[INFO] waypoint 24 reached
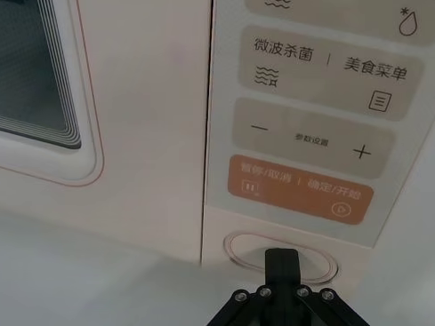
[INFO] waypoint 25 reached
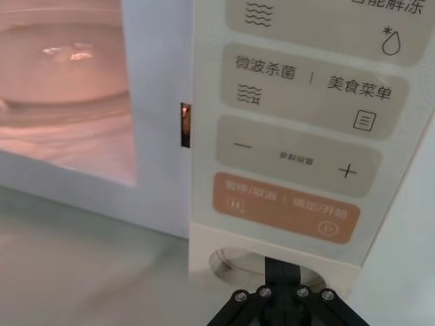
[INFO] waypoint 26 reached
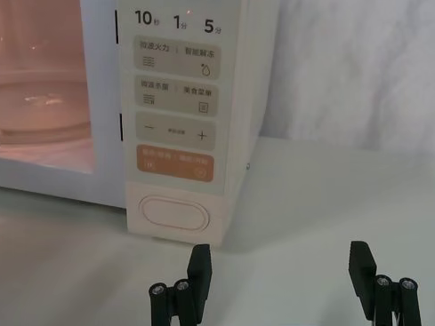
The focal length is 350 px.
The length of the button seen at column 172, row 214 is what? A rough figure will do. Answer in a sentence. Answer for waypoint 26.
The estimated length of the button seen at column 172, row 214 is 2 in.
